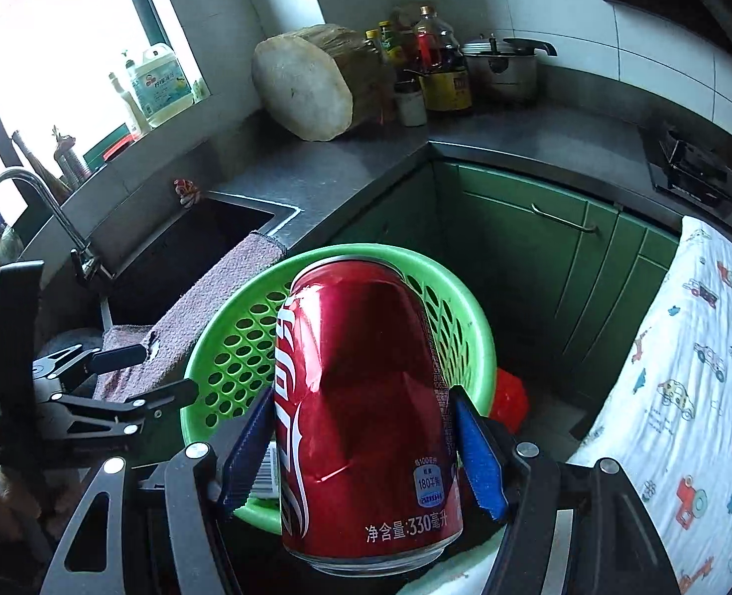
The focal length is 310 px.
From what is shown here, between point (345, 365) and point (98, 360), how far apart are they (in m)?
0.225

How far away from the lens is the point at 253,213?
1.669ft

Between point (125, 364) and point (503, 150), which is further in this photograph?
point (503, 150)

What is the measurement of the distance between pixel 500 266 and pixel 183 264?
0.744 metres

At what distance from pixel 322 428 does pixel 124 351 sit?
0.223m

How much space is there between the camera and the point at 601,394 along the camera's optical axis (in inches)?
25.21

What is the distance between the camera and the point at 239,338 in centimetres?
31.1

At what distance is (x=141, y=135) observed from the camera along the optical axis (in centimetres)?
53.8

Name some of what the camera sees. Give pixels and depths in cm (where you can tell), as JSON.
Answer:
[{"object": "printed cloth", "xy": [684, 397]}, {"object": "cola can", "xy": [361, 412], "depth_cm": 8.5}]

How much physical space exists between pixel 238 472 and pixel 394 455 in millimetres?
45

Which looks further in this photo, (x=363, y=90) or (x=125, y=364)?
(x=363, y=90)

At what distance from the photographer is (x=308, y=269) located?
0.383 feet

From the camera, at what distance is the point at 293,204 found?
47.5cm

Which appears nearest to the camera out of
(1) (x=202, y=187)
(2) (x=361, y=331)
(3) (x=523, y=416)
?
(2) (x=361, y=331)

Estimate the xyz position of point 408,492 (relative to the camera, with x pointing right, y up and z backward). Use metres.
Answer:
(0.012, -0.056, -0.075)

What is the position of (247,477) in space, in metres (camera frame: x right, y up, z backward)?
(-0.036, -0.054, -0.076)

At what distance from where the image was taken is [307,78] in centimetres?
52.0

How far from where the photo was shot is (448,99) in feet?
1.914
